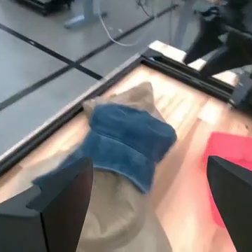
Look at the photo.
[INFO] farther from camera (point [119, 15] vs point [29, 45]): point [119, 15]
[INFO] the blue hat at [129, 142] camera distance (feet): 1.3
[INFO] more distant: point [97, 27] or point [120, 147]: point [97, 27]
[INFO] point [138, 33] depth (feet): 9.3
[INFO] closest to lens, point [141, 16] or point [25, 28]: point [25, 28]
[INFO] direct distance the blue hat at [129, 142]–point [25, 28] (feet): 9.1
